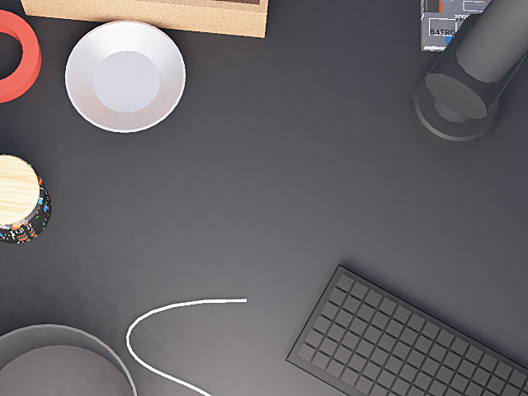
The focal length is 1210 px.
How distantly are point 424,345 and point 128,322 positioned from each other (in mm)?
347

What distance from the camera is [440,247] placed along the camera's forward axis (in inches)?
57.60

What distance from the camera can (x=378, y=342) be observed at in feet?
4.642

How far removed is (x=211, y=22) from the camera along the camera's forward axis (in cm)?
149.6

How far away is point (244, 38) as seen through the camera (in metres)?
1.525

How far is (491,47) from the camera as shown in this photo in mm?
1246

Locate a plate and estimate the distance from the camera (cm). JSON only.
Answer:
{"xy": [125, 76], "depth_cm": 150.1}

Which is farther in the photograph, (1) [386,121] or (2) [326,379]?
(1) [386,121]

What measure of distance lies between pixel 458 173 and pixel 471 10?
21.2cm

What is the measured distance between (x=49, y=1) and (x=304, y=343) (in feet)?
1.693

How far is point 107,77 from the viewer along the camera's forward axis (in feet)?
4.921

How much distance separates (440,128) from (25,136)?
0.504 metres

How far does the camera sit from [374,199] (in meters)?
1.476

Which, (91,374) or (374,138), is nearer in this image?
(91,374)

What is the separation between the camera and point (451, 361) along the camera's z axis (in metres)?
1.409

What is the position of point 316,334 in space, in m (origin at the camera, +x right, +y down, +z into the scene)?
(0.061, 0.159, 1.412)

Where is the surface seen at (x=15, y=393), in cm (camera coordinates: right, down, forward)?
(-28.5, 22.5, 139.3)
